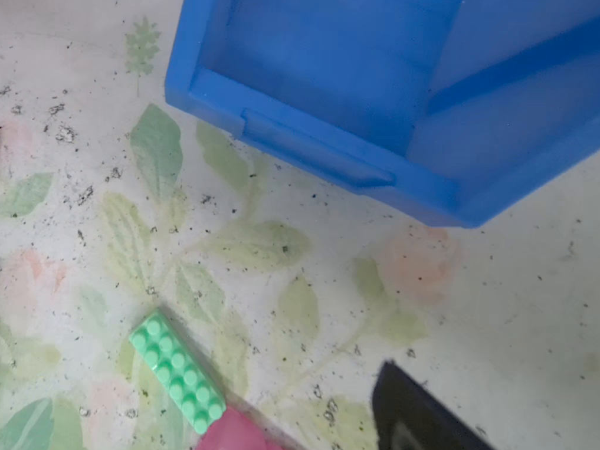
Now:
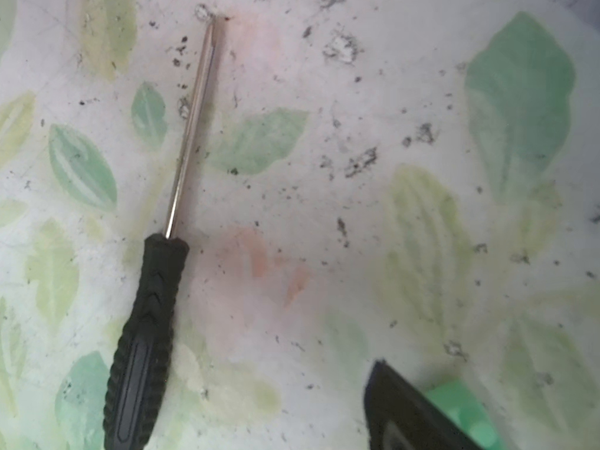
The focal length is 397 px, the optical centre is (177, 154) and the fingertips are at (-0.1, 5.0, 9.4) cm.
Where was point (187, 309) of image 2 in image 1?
out of view
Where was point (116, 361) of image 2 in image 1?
out of view
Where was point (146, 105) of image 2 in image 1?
out of view
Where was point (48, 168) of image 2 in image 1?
out of view
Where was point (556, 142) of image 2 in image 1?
[178, 165]
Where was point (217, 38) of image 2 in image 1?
out of view
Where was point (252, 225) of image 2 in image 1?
[29, 245]
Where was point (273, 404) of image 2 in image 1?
[57, 357]
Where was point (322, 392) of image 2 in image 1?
[85, 339]
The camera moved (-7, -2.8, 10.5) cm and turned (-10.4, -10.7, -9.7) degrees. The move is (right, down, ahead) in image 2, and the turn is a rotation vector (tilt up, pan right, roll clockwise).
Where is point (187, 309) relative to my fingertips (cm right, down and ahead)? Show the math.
Match in image 1: out of view, so can't triangulate
Depth by eye ≈ 14.5 cm
Right of the camera ≈ 0.4 cm
Down from the camera ≈ 5.3 cm
From the fingertips = (right, down, depth) − fingertips = (0.4, 5.3, 14.5) − (-0.1, 5.0, 9.4) = (0.5, 0.3, 5.1) cm
Between the fingers? no
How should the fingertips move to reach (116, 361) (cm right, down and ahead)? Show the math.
Match in image 1: out of view, so can't triangulate
Depth by eye ≈ 13.6 cm
Right of the camera ≈ -2.1 cm
Down from the camera ≈ 6.6 cm
From the fingertips = (right, down, depth) − fingertips = (-2.1, 6.6, 13.6) − (-0.1, 5.0, 9.4) = (-2.0, 1.6, 4.2) cm
Between the fingers? no
